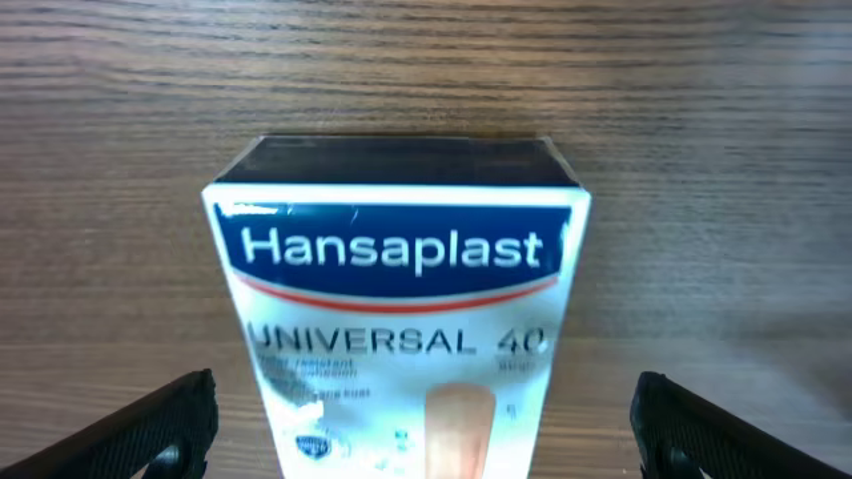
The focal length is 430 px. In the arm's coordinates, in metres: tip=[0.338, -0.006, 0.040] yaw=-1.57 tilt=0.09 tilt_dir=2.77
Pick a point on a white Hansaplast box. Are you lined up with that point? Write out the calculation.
White Hansaplast box: at (397, 240)
Spot straight below the gripper: (424, 350)
Error right in the image ≈ -0.006 m
Error up in the image ≈ 0.031 m
Image right, in the arm's axes = (cos(yaw), sin(yaw)) = (cos(-1.57), sin(-1.57)) = (0.001, -1.000)
Image up, in the arm's axes = (-sin(yaw), cos(yaw)) = (1.000, 0.001)
Move = error right × image right + error up × image up = -0.006 × (0.001, -1.000) + 0.031 × (1.000, 0.001) = (0.031, 0.006) m
New position = tip + move = (0.338, -0.006) + (0.031, 0.006) = (0.369, 0.000) m
Distance to move = √(0.031² + 0.006²) = 0.032 m
Lined up (within 0.02 m)? 0.032 ≥ 0.02, so no
